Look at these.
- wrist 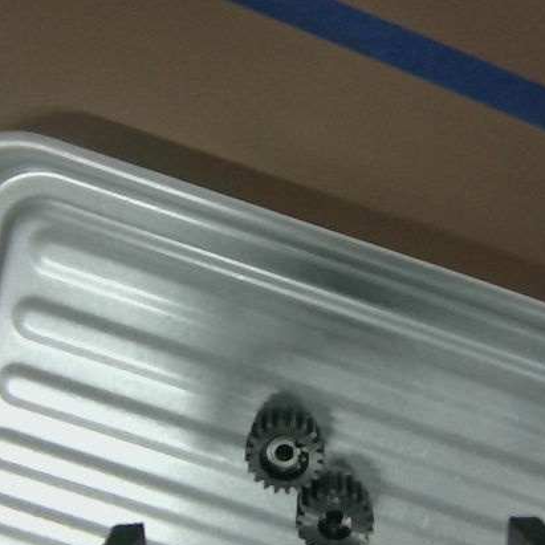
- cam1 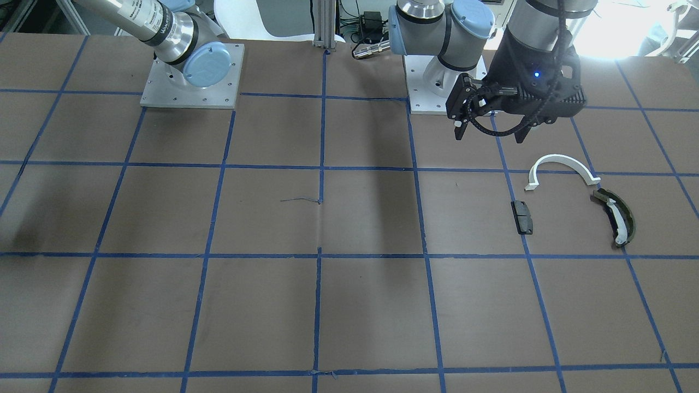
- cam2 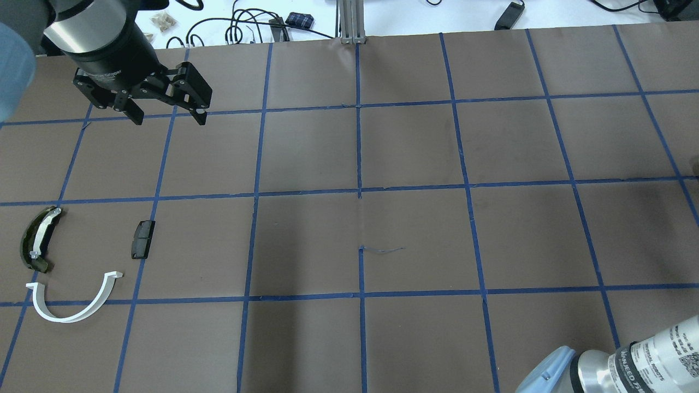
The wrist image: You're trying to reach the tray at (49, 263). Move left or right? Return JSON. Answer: {"value": "left"}
